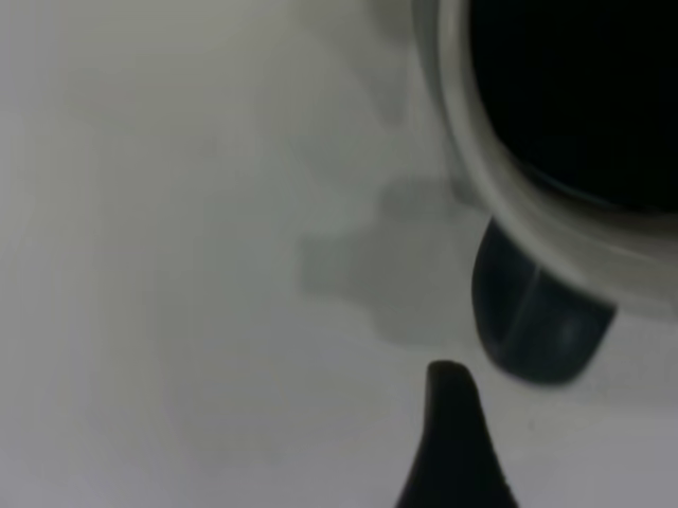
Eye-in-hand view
the spot at <57, 373> distance from viewpoint (inches) = 10.0
depth to the spot at <300, 270> (inches) = 8.4
deeper of the spot at <607, 441> and the spot at <209, 91> = spot at <607, 441>
range to the spot at <227, 131> (inches) = 7.7
distance between the spot at <57, 373> and the spot at <27, 381> (inches) = 0.6
